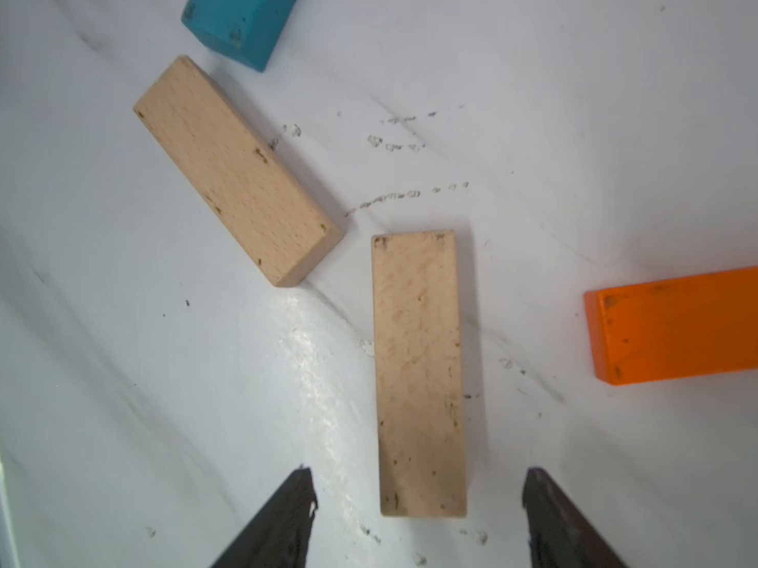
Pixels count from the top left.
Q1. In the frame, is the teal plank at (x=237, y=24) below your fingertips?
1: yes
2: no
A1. 2

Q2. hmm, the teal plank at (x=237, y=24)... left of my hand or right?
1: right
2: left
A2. 2

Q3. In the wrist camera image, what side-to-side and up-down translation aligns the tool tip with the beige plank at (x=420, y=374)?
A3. right 0.1 cm / up 1.4 cm

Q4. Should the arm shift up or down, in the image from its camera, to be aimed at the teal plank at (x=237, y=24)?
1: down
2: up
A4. 2

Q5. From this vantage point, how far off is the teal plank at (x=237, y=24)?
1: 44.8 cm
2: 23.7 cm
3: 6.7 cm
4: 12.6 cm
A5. 4

